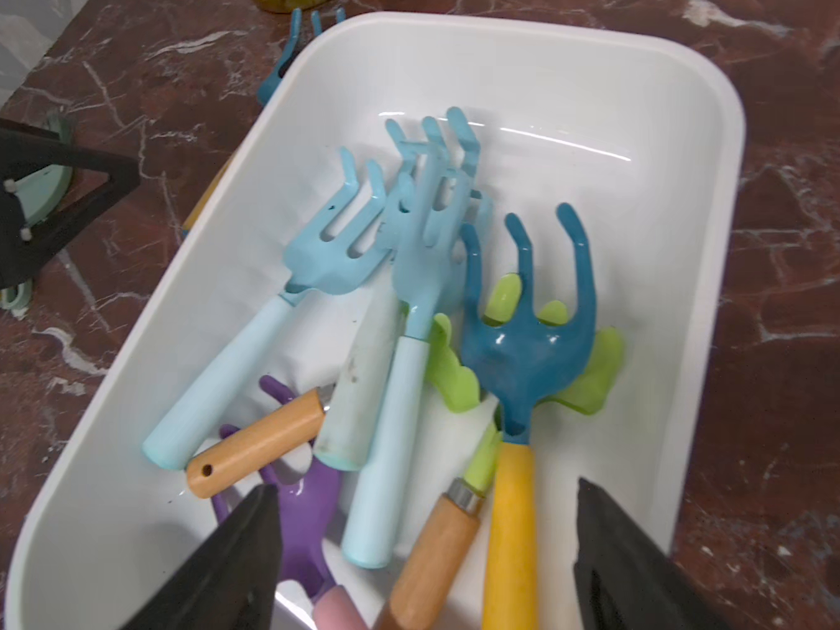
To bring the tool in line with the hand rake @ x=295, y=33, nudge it left.
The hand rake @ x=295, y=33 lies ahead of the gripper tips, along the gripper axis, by 365 mm.
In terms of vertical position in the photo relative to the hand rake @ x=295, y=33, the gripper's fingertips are further down.
